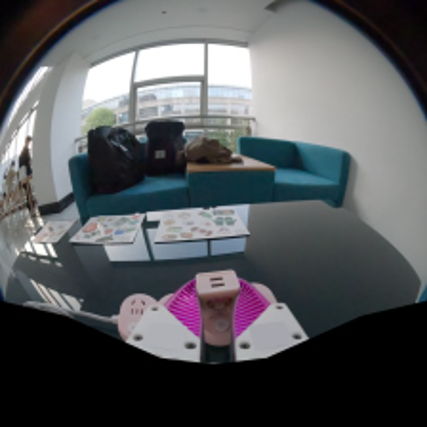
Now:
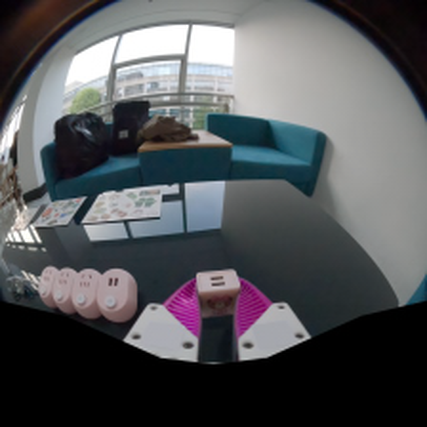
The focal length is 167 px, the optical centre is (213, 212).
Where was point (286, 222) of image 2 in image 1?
[345, 233]
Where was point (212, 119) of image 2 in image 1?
[244, 142]
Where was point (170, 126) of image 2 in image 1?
[216, 148]
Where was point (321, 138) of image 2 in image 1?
[346, 157]
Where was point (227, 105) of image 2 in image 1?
[250, 128]
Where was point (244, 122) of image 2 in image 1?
[274, 145]
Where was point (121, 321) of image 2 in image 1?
hidden
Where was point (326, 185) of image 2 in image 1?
[353, 202]
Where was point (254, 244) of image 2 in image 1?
[334, 252]
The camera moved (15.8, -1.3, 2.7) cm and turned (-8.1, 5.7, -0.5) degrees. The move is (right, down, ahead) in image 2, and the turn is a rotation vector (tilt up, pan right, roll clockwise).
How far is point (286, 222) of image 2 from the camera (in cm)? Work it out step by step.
Match in image 1: (345, 233)
Lens distortion: too large to triangulate
Estimated depth ~ 35.4 cm
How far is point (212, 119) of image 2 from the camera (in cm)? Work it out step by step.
Match in image 1: (244, 142)
Lens distortion: too large to triangulate
Estimated depth ~ 126.0 cm
